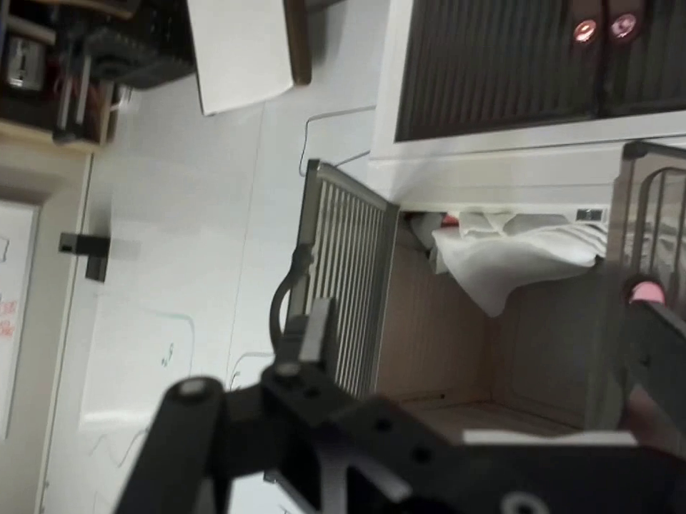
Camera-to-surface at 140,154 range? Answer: That's 1.80 m.
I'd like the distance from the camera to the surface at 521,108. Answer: 0.40 m from the camera.
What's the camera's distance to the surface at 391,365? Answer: Roughly 0.58 m from the viewpoint.
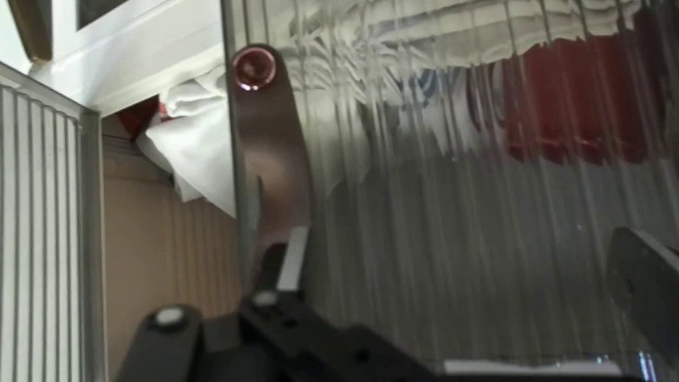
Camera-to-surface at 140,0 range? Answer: That's 0.34 m.
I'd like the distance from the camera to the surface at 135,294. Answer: 0.41 m from the camera.
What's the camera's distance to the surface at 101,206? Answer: Roughly 0.36 m from the viewpoint.
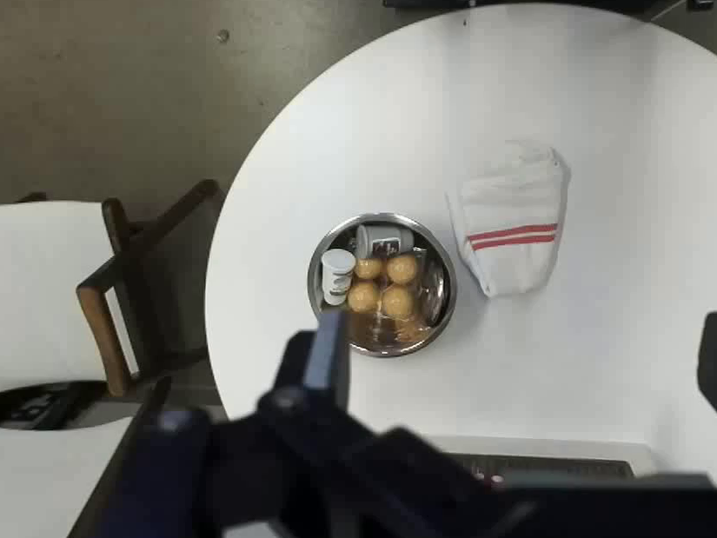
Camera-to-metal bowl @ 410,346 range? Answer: That's 0.90 m.
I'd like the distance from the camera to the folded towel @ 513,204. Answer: 0.88 m from the camera.
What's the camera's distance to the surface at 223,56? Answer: Roughly 1.76 m from the viewpoint.
